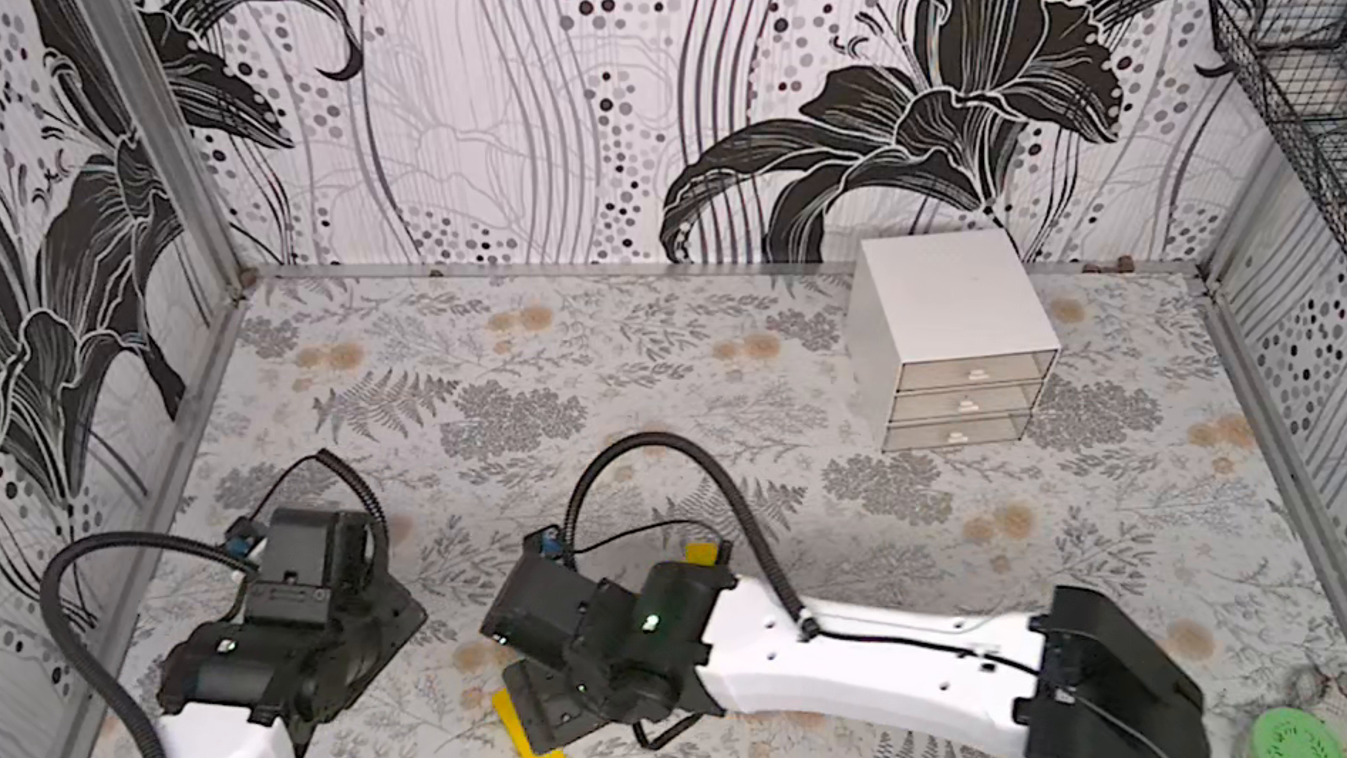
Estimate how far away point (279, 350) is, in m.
1.161
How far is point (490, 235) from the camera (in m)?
1.238
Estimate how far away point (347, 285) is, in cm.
123.3
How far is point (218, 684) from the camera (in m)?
0.545
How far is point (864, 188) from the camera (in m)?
1.207
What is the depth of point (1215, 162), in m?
1.166
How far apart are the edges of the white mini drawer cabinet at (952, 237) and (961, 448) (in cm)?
21.7
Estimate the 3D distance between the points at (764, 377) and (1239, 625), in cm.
50.9
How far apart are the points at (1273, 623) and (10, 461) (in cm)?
112.0
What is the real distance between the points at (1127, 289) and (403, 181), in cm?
84.9
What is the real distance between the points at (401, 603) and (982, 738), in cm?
41.6
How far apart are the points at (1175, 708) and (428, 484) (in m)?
0.728
